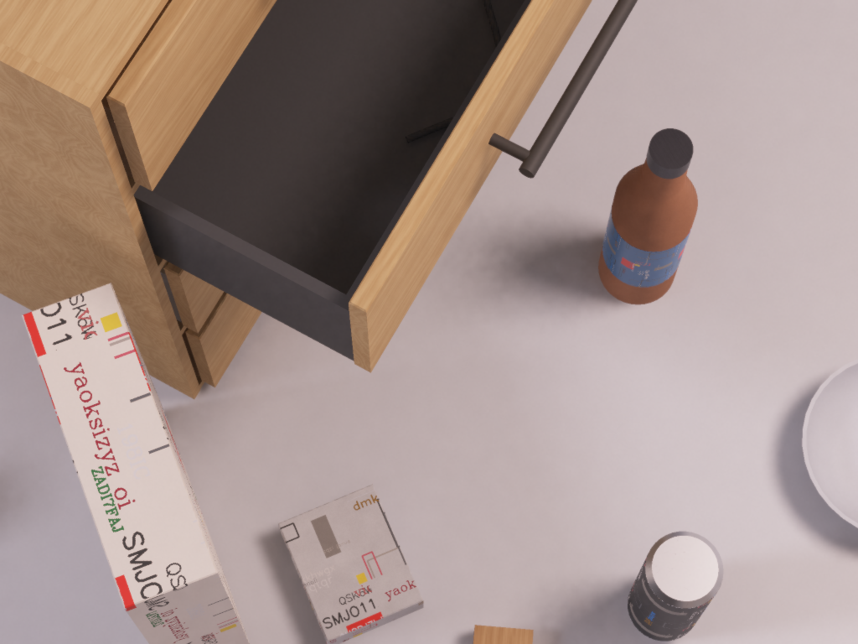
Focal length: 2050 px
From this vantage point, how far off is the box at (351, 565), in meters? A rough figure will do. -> 1.5
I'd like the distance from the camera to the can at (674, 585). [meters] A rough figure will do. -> 1.4
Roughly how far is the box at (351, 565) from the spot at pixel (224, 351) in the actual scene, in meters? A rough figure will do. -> 0.2
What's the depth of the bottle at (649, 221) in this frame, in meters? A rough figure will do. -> 1.4
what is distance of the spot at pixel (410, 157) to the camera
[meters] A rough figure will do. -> 1.3
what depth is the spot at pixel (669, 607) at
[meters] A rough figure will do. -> 1.4
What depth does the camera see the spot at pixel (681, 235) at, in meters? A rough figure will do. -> 1.5
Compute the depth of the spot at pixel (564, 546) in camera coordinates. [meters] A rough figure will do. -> 1.5
